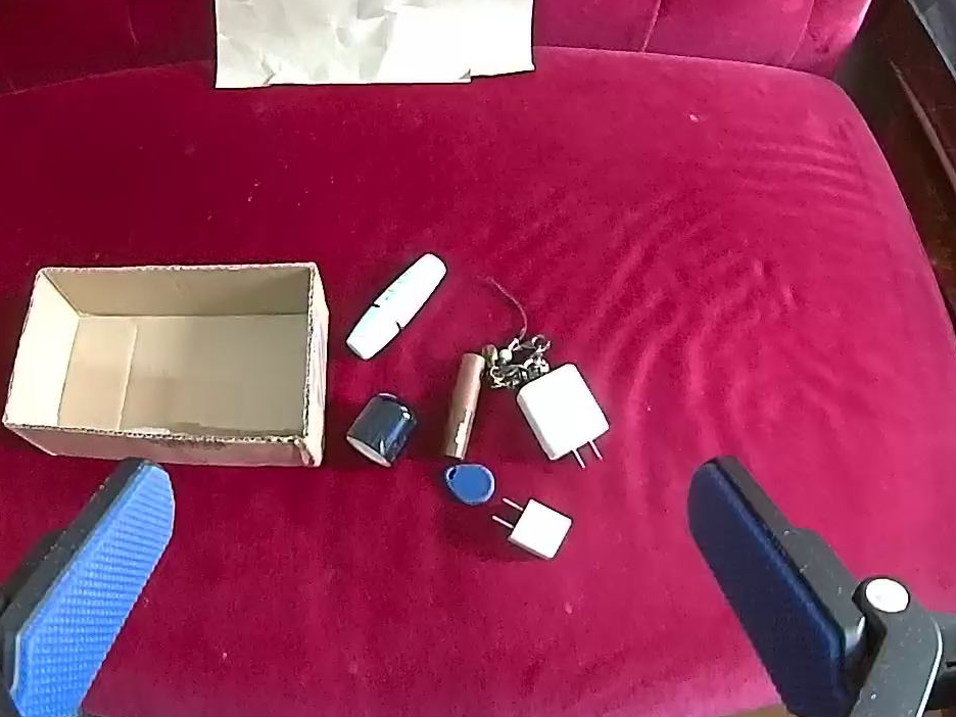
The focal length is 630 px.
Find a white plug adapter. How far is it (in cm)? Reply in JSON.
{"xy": [562, 413], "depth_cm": 40.2}
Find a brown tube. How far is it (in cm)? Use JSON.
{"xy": [460, 418], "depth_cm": 41.0}
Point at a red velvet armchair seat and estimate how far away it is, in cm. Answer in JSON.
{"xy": [0, 99], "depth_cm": 58.3}
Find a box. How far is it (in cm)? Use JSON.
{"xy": [177, 363], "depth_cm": 43.1}
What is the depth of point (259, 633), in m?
0.35
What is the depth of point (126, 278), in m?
0.40
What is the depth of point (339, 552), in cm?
37.6
